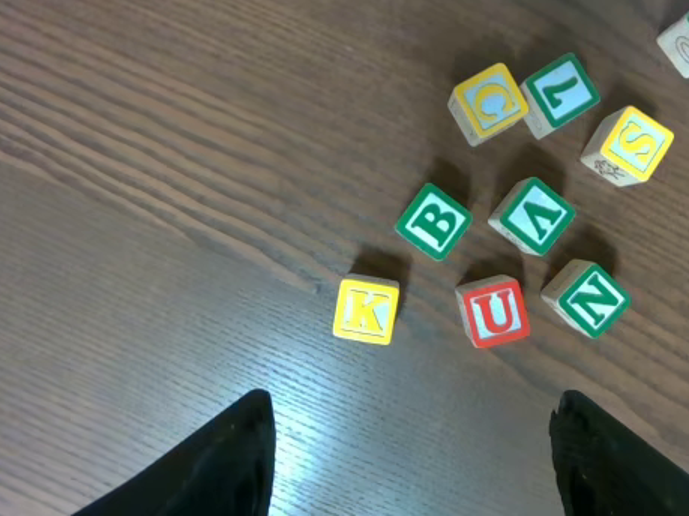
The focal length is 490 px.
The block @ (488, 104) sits 18.9 centimeters from the gripper's fingertips.
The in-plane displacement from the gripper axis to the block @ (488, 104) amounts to 4.0 centimeters to the right and 2.8 centimeters up.
